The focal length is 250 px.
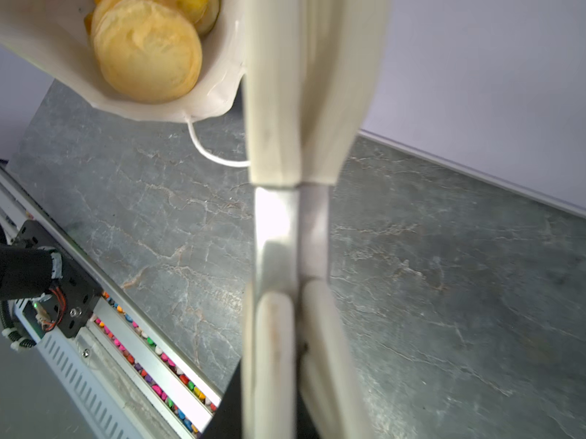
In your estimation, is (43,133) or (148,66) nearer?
(148,66)

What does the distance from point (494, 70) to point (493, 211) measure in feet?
0.411

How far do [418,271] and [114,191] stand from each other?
39.6cm

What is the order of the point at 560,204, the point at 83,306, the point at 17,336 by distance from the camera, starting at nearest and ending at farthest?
the point at 560,204 → the point at 83,306 → the point at 17,336

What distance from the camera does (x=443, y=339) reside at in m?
0.213

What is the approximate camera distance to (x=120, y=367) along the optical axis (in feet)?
0.971

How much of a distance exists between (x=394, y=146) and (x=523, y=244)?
0.129m

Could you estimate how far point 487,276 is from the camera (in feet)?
0.694

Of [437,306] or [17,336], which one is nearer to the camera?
[437,306]

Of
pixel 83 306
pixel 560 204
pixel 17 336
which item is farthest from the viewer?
pixel 17 336

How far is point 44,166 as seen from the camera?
0.400 metres

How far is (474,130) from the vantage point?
0.228 meters

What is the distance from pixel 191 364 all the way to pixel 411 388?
8.63 inches

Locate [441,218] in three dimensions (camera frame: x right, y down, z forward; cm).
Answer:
(13.3, -0.1, 22.7)

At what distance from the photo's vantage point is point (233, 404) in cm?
6.5

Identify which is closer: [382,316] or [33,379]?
[382,316]

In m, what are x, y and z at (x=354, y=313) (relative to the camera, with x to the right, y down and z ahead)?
(0.057, 0.081, 0.234)

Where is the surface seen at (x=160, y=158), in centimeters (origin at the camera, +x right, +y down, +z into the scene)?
(-18.3, -7.9, 33.0)

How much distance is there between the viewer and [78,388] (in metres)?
0.305

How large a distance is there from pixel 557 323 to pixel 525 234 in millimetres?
64

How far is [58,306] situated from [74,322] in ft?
0.095

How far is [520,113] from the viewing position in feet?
0.722

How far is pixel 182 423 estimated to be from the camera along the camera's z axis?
10.48 inches
